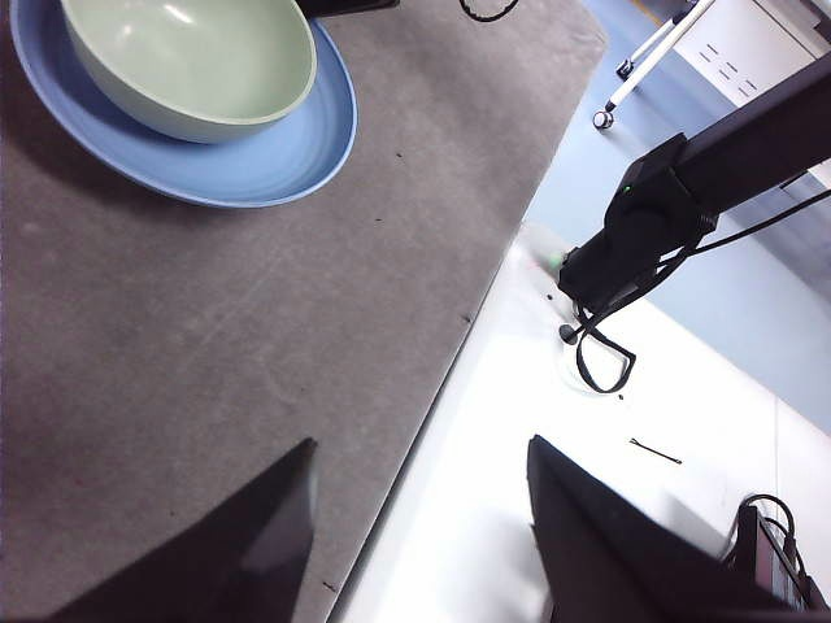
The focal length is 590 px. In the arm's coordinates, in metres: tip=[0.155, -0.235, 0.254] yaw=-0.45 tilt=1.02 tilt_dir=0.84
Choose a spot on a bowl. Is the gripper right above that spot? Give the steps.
Bowl: at (205, 70)
Where the gripper would land: (235, 612)
Offset right in the image ~ -0.088 m
Offset up in the image ~ 0.333 m
Image right, in the arm's axes = (cos(yaw), sin(yaw)) = (cos(-0.45), sin(-0.45)) = (0.900, -0.435)
Image up, in the arm's axes = (-sin(yaw), cos(yaw)) = (0.435, 0.900)
Move = offset right * image right + offset up * image up = -0.088 * (0.900, -0.435) + 0.333 * (0.435, 0.900) = (0.066, 0.338) m
New position = tip + move = (0.155, -0.235) + (0.066, 0.338) = (0.221, 0.103) m
Distance to move = sqrt(0.066**2 + 0.338**2) = 0.344 m
Lined up (within 0.02 m)? 0.344 >= 0.02, so no
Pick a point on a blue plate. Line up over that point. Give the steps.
Blue plate: at (278, 165)
Where the gripper would land: (235, 612)
Offset right in the image ~ -0.025 m (as if seen from straight overhead; perspective puts the point's pixel right of the landing spot)
Offset up in the image ~ 0.296 m
Image right, in the arm's axes = (cos(yaw), sin(yaw)) = (cos(-0.45), sin(-0.45)) = (0.900, -0.435)
Image up, in the arm's axes = (-sin(yaw), cos(yaw)) = (0.435, 0.900)
Move = offset right * image right + offset up * image up = -0.025 * (0.900, -0.435) + 0.296 * (0.435, 0.900) = (0.106, 0.277) m
New position = tip + move = (0.155, -0.235) + (0.106, 0.277) = (0.261, 0.042) m
Distance to move = sqrt(0.106**2 + 0.277**2) = 0.297 m
Already lined up (within 0.02 m)? 0.297 >= 0.02, so no
